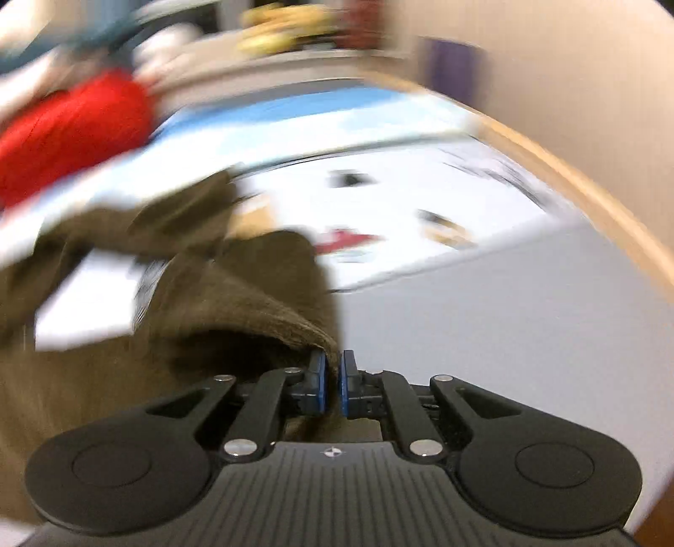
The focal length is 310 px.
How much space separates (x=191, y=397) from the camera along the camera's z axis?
0.251 feet

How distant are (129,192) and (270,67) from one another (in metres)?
0.833

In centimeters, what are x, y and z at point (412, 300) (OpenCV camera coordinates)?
(6.7, 1.5, 27.5)

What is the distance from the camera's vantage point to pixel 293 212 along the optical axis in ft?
1.215

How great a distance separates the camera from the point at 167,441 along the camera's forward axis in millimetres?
54

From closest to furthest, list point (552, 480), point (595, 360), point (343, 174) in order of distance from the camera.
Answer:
1. point (552, 480)
2. point (595, 360)
3. point (343, 174)

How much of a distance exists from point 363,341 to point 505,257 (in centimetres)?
18.4

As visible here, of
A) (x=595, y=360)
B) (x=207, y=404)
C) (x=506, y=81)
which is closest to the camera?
(x=207, y=404)

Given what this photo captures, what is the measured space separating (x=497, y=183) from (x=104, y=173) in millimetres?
757

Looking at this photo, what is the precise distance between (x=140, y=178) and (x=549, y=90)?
1.187 meters

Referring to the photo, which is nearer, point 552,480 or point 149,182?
point 552,480

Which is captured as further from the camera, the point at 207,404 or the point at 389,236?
the point at 389,236

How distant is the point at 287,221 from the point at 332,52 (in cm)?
109.1

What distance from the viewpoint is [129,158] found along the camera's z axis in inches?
21.53

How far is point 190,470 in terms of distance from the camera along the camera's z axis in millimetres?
47

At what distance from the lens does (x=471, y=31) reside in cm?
80.3

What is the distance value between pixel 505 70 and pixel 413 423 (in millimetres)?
1279

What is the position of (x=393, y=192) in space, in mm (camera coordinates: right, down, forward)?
(72, -118, 386)

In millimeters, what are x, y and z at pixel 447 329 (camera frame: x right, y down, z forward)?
(93, 38, 252)

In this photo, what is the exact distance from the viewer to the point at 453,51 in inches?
34.17

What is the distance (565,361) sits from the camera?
0.218 m

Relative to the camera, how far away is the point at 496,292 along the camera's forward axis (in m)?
0.272

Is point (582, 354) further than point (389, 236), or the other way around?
point (389, 236)
